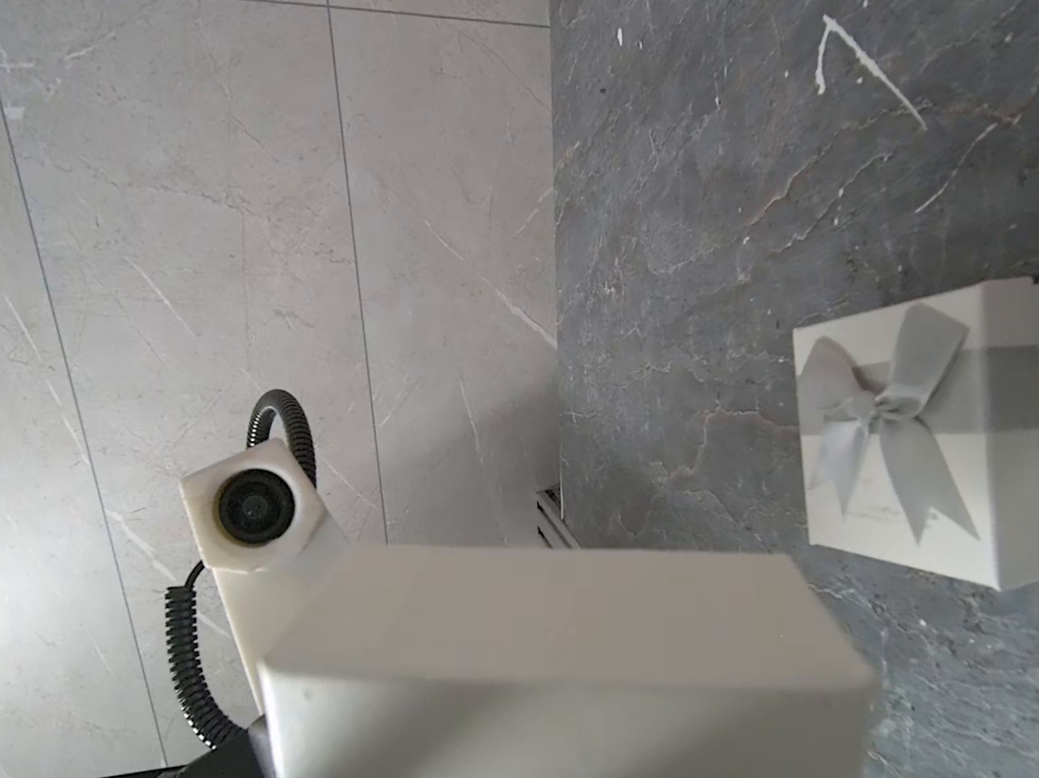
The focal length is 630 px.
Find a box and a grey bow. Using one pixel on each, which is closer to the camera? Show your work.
Box: pixel (933, 386), depth ≈ 17.1 cm
Grey bow: pixel (863, 414), depth ≈ 19.5 cm
Comparison: 17.1 < 19.5
Closer: box
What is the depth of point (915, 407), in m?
0.177
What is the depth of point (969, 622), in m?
0.213
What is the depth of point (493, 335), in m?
0.663
